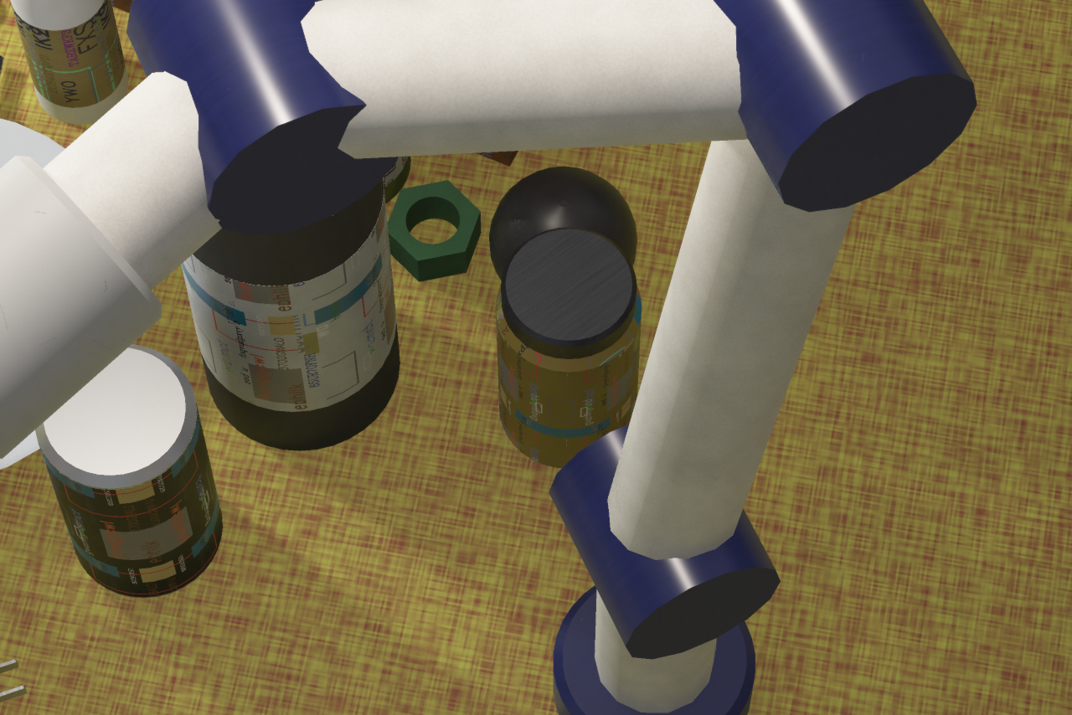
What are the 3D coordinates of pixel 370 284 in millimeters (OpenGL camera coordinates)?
(-69, 30, -1312)

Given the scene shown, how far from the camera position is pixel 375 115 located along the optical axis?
3.130ft

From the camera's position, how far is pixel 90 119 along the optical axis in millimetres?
1483

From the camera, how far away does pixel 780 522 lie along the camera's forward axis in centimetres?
139.1

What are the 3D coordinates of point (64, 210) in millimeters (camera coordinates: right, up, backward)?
(-141, 44, -945)

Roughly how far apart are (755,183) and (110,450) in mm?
403

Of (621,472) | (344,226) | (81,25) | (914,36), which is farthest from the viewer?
(81,25)

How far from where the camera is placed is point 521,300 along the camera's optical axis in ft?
4.28

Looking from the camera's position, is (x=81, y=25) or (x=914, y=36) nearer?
(x=914, y=36)

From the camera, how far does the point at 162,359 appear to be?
4.243ft

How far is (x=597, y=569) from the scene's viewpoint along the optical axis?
119.7cm

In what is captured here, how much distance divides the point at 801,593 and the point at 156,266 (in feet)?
1.60

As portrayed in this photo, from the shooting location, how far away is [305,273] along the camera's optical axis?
126.5 centimetres

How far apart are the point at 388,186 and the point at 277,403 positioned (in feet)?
0.46

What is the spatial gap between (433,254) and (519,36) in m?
0.50

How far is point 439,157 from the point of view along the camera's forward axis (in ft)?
4.84

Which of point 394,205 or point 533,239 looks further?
point 394,205
